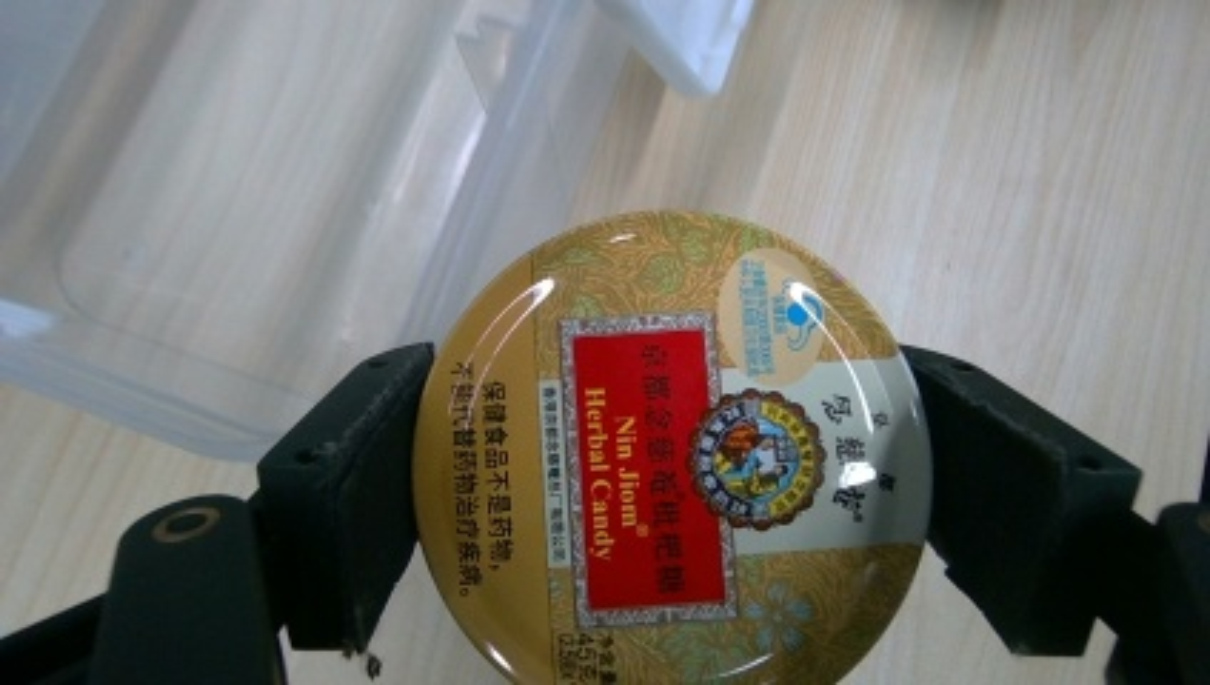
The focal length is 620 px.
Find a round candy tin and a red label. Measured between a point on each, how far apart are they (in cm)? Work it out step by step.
Round candy tin: at (674, 478), depth: about 7.9 cm
Red label: at (652, 543), depth: about 7.8 cm
Gap across the image: about 0.9 cm
Depth gap = 7.9 - 7.8 = 0.1 cm
Distance = sqrt(gap across the image^2 + depth gap^2) = sqrt(0.9^2 + 0.1^2) = 0.9 cm
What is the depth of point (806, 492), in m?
0.078
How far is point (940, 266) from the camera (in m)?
0.219
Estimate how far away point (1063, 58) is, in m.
0.232
